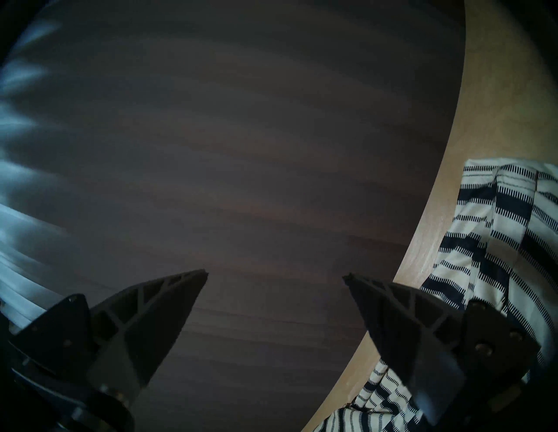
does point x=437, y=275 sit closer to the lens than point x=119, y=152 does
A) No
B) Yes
B) Yes
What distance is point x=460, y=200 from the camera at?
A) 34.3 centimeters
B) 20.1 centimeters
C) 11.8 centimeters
B) 20.1 centimeters
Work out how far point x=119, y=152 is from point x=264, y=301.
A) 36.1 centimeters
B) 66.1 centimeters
B) 66.1 centimeters
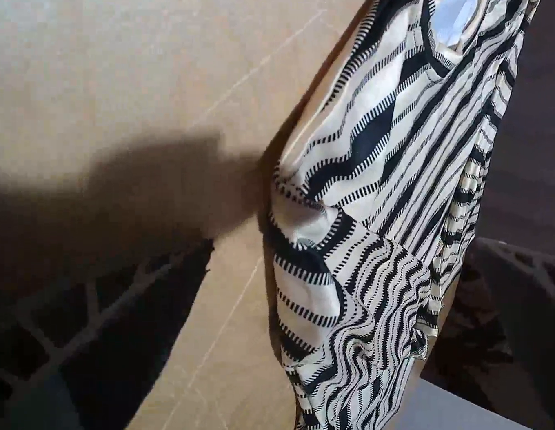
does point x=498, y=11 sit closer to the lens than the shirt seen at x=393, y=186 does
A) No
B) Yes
A) No
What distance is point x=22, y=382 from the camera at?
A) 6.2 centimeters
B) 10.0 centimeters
A) 6.2 centimeters
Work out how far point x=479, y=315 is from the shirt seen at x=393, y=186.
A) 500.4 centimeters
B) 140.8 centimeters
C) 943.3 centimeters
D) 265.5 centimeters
B) 140.8 centimeters
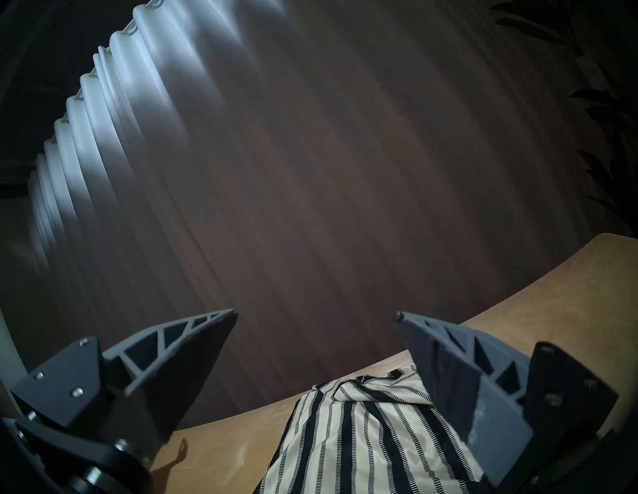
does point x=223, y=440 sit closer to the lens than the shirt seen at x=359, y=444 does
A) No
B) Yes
A) No
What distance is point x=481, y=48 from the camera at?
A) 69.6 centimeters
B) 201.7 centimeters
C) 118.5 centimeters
A) 69.6 centimeters
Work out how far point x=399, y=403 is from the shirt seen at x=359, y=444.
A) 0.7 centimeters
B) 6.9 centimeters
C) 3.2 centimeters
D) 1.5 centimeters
B) 6.9 centimeters
